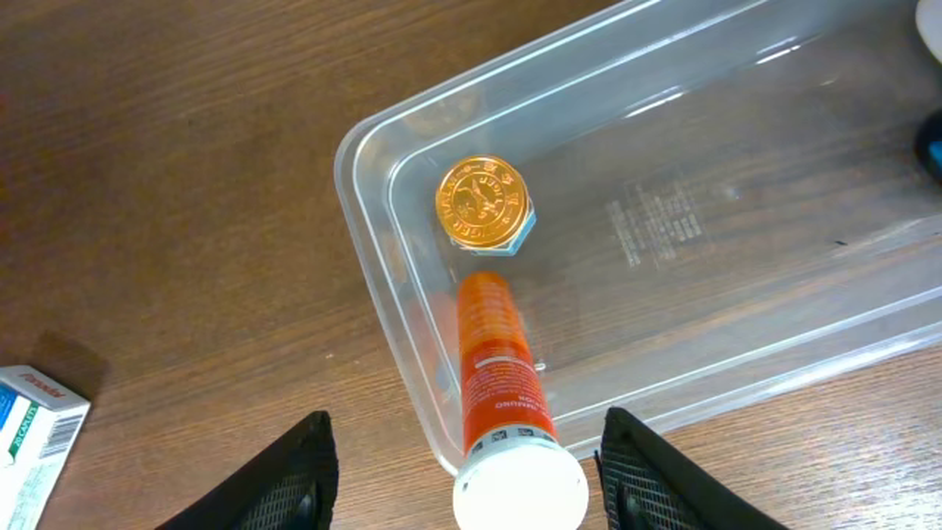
Side offset from my fingertips to the white cap at column 521, row 485? Use centimetres. Return JSON. Count right as positive.
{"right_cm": 1.3}

Side offset from my fingertips to the gold-lidded jar at column 482, row 198? Use centimetres. Return JSON. Count right as positive.
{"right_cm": 0.5}

how far till the fingertips are even with the gold-lidded jar at column 482, row 198
Use centimetres. Return JSON.
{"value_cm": 12.4}

In this wrist-cam shot, should you move up or down to point straight at the white cap at column 521, row 485? Return JSON.
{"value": "down"}

Approach-axis distance from fingertips to the white cap at column 521, row 485, please. Use centimetres. Return JSON.
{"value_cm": 1.0}

